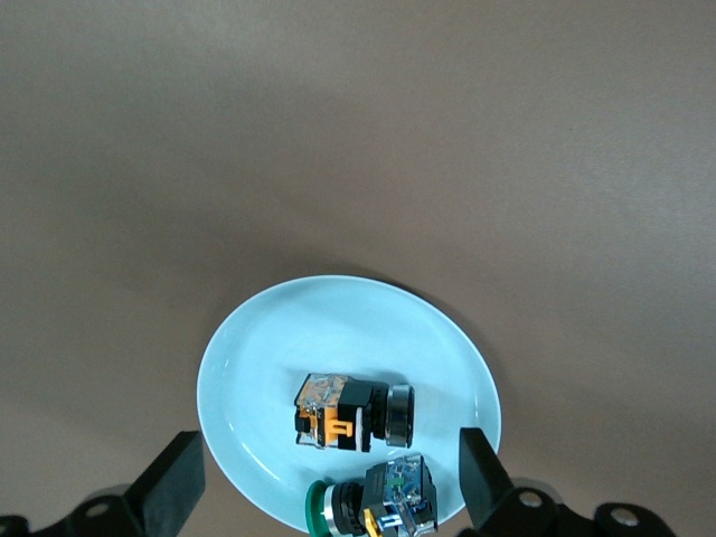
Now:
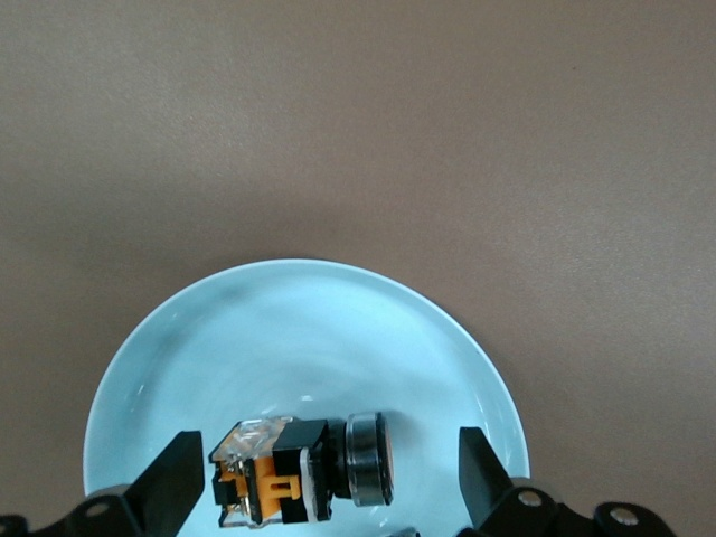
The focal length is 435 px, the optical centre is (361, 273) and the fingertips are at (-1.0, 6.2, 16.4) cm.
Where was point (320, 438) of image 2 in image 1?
[369, 400]
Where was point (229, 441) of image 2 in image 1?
[306, 391]
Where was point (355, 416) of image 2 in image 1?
[394, 386]
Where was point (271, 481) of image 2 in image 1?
[334, 423]
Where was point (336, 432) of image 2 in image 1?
[380, 396]
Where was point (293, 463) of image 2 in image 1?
[351, 415]
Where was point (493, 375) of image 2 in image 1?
[485, 370]
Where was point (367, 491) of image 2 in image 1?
[396, 438]
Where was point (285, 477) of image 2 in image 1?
[344, 422]
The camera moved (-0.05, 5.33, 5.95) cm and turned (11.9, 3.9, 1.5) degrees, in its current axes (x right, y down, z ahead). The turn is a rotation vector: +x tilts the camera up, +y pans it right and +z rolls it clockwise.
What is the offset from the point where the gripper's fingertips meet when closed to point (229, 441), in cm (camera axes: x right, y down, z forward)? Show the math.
In image 1: (306, 391)
Lens distortion: small
With the camera's turn undone = (306, 391) rotated by (-11.9, -3.9, -1.5) degrees = (274, 499)
Parallax in y = 499 - 441 = 58 px
Pixels from centre = 499 - 273 = 226 px
Depth = (focal length × move down - pixels from centre × move ahead) / parallax = (435 × 5.33 - 226 × 5.95) / 58 = (2318.55 - 1344.7) / 58 = 973.85 / 58 = 16.8 cm
Right of the camera = (x - centre x) × depth / focal length = (229 - 361) × 16.8 / 435 = -5.1 cm
Down from the camera = (y - centre y) × depth / focal length = (441 - 273) × 16.8 / 435 = 6.5 cm
From the fingertips = (right, down, depth) - fingertips = (-5.1, 6.5, 16.8) - (-1.0, 6.2, 16.4) = (-4.1, 0.3, 0.4) cm
If I closed now, would that point be between the fingertips? maybe
